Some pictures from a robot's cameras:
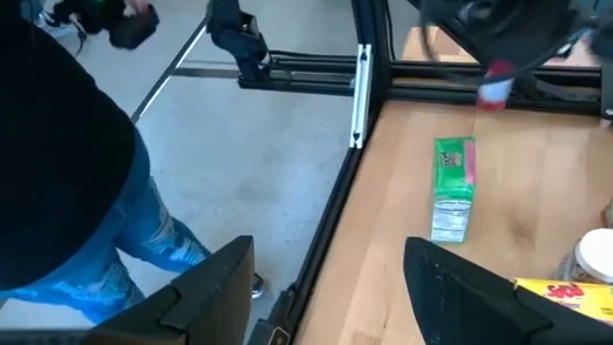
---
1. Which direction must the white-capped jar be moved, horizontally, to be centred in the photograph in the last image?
left
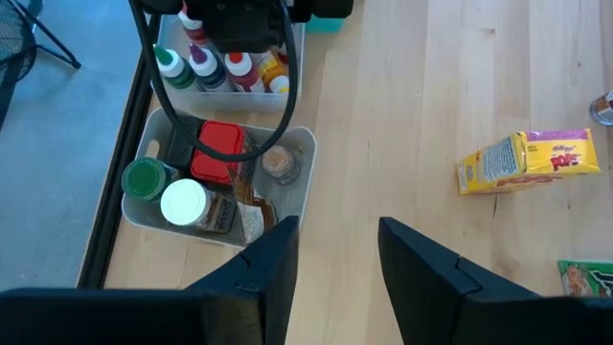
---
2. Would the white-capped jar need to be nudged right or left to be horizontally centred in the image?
right
